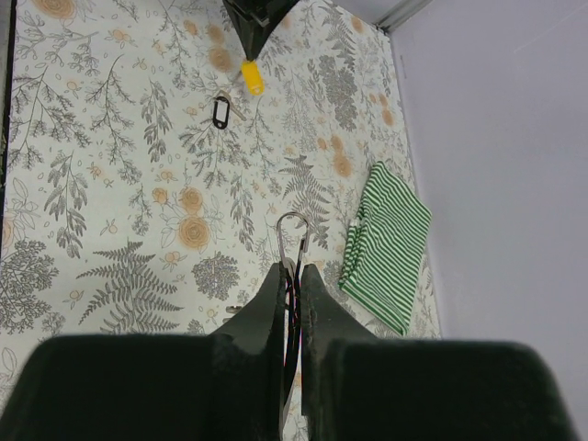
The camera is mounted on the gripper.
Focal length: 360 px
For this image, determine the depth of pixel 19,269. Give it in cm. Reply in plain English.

Judging by eye, pixel 19,269 is 31.8 centimeters from the camera.

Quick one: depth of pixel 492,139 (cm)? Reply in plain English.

Pixel 492,139 appears at a camera distance of 69.9 centimeters.

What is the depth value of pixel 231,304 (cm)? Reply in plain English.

From the lens, pixel 231,304 is about 44.5 centimeters away.

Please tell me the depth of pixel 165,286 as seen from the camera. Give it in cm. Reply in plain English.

In camera coordinates, pixel 165,286 has a depth of 39.7 centimeters.

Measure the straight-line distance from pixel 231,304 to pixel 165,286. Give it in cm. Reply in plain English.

The estimated distance from pixel 165,286 to pixel 231,304 is 8.6 centimeters.

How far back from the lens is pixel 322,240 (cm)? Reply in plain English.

Judging by eye, pixel 322,240 is 56.9 centimeters from the camera.

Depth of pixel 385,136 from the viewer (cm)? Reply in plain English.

The distance between the lens and pixel 385,136 is 75.6 centimeters.

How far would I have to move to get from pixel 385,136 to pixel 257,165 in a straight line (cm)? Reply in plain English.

The distance from pixel 385,136 to pixel 257,165 is 35.5 centimeters.

